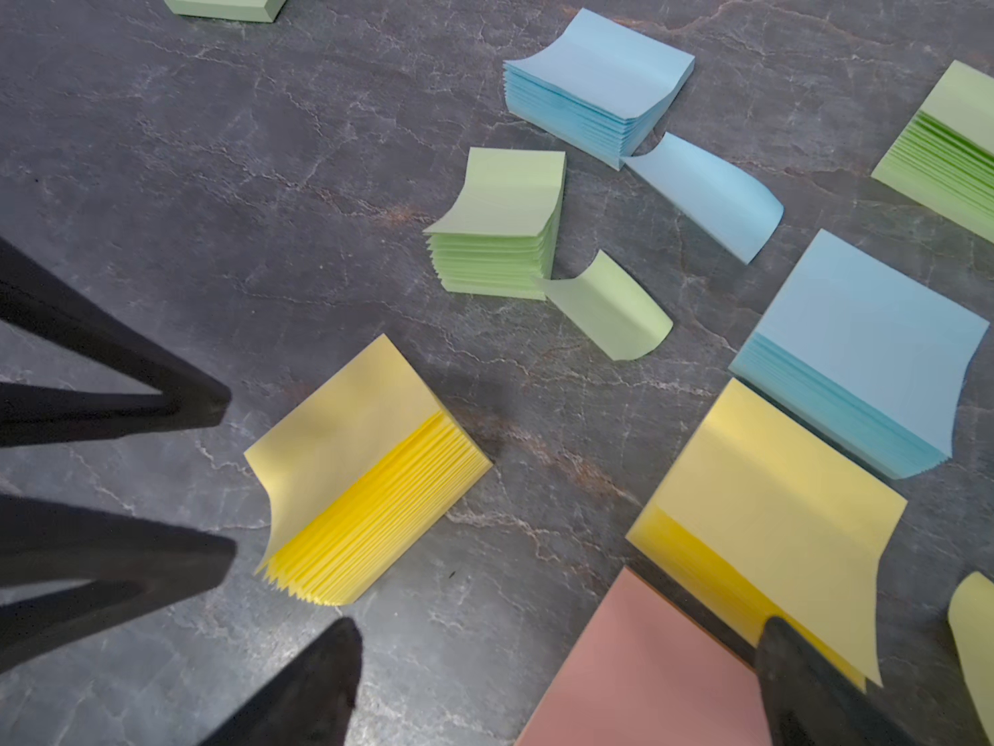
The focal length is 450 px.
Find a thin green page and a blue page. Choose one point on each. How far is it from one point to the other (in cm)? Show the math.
Thin green page: pixel (601, 299), depth ≈ 21.6 cm
Blue page: pixel (731, 205), depth ≈ 22.1 cm
Difference across the image ≈ 7.8 cm
Depth difference = 22.1 − 21.6 = 0.5 cm
Distance = √(difference across the image² + depth difference²) = √(7.8² + 0.5²) = 7.8 cm
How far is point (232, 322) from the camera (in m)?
0.229
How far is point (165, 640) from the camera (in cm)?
18.3
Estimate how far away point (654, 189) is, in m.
0.237
